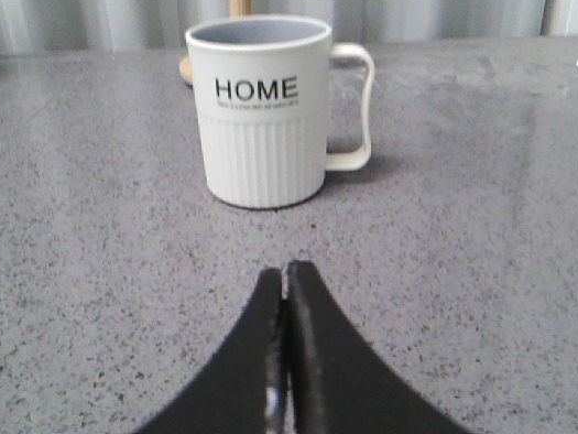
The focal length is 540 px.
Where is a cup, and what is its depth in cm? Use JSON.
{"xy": [261, 67], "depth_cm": 27.4}
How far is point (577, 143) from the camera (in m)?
0.387
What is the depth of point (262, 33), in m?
0.341
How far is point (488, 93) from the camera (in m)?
0.497
